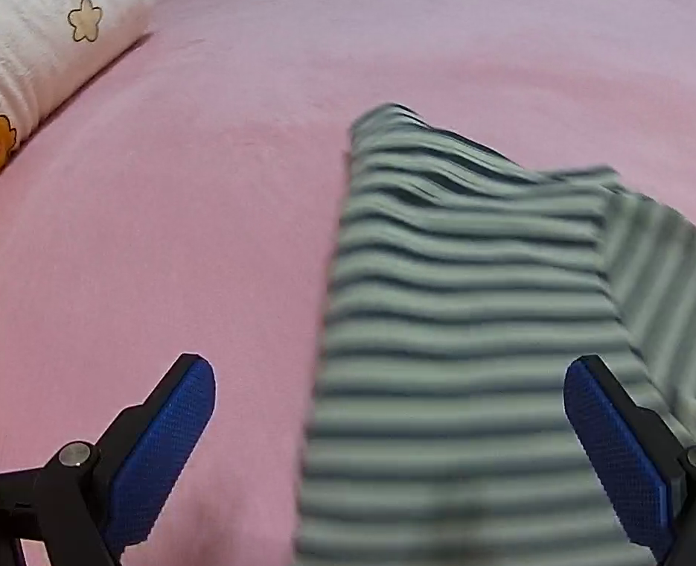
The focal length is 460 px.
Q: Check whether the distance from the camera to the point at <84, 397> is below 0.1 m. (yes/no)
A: No
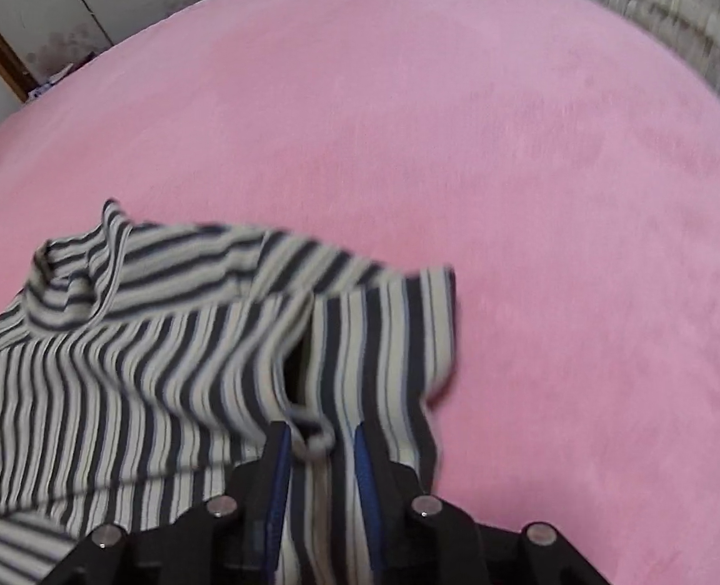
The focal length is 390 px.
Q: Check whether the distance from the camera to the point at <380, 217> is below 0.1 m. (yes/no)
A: No
